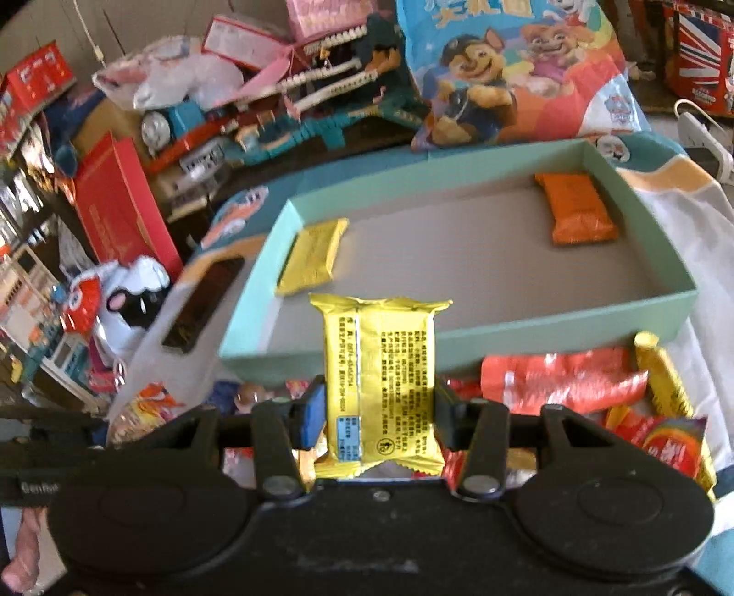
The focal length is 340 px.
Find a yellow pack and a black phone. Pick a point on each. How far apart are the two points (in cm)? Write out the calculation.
Yellow pack: pixel (380, 344), depth ≈ 13.1 cm
Black phone: pixel (220, 276), depth ≈ 45.1 cm
Offset in the image plane ≈ 23.5 cm
Depth offset = 45.1 - 13.1 = 32.0 cm
Distance = √(offset in the image plane² + depth offset²) = √(23.5² + 32.0²) = 39.7 cm
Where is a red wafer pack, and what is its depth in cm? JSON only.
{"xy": [623, 421], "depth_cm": 16.6}
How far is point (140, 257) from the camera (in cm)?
57.9
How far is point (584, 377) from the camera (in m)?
0.19
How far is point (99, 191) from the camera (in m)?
0.64
